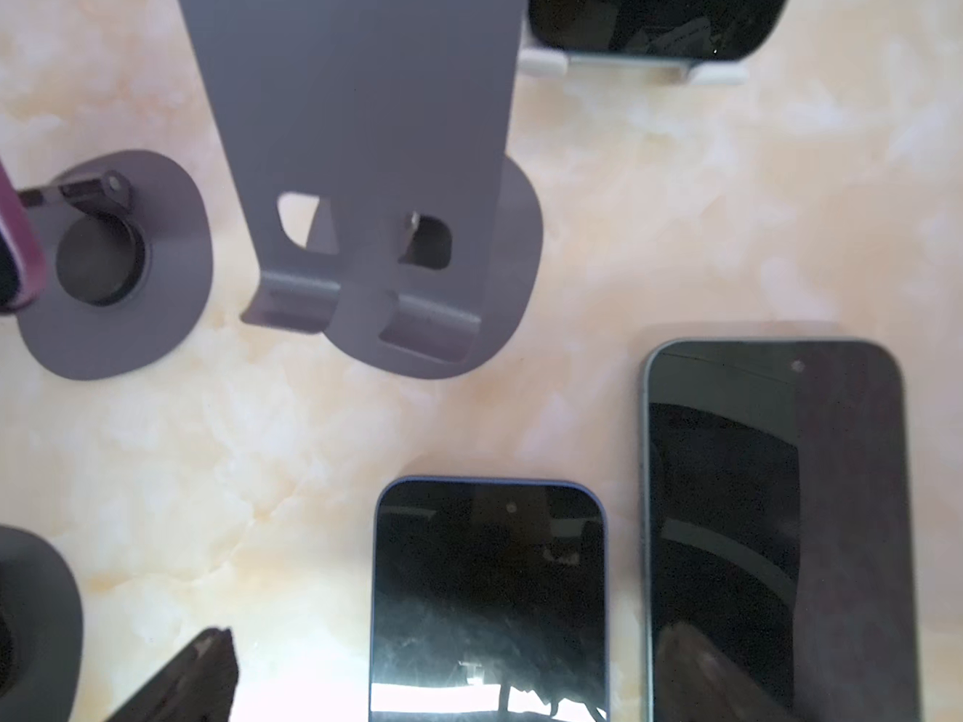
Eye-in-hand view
Suppose the picture is rotated 270 degrees counterclockwise. Is the larger flat phone at (775, 544) then in the bottom or top half? bottom
Is a leftward move in the image the correct choice for getting from the blue phone at (488, 642) to the larger flat phone at (775, 544)? no
